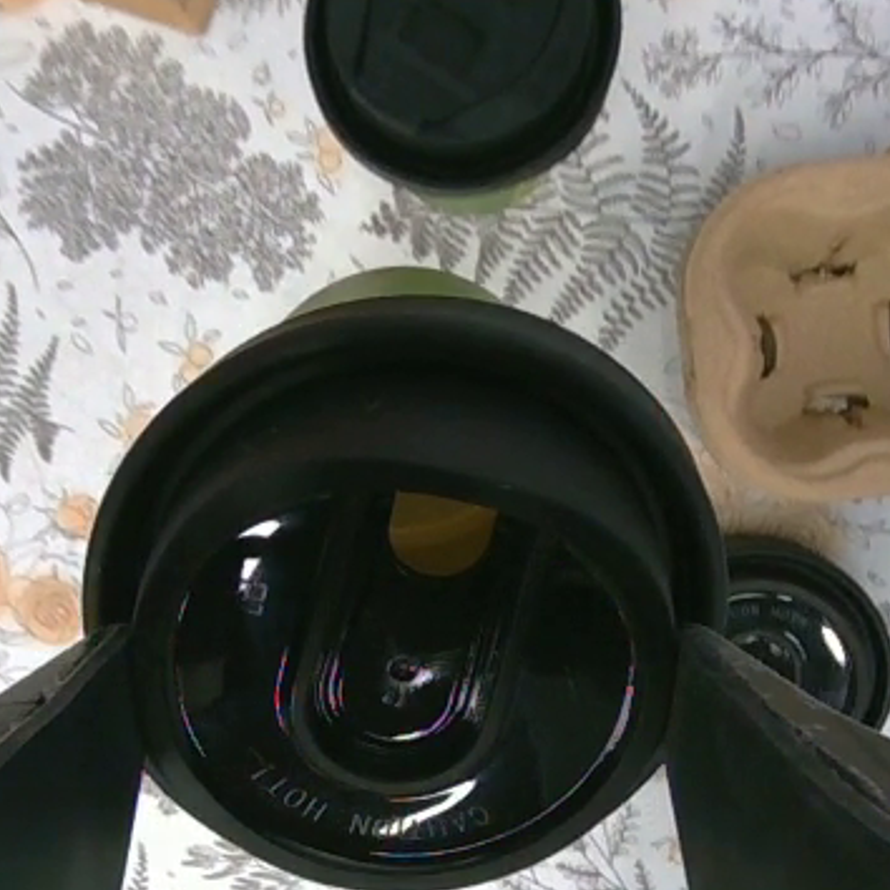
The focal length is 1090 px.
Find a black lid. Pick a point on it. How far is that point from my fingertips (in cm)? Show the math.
Where the fingertips would meet: pixel (404, 652), depth ≈ 14.9 cm
Black lid: pixel (463, 16), depth ≈ 28.8 cm
Forward = object depth - fingertip depth = 28.8 - 14.9 = 13.9 cm
Right of the fingertips ≈ 1.5 cm
Down from the fingertips ≈ -15.2 cm
Total distance = √(forward² + right² + down²) = √(13.9² + 1.5² + (-15.2)²) = 20.7 cm
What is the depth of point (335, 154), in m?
0.415
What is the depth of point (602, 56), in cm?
29.3
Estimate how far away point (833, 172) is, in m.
0.336
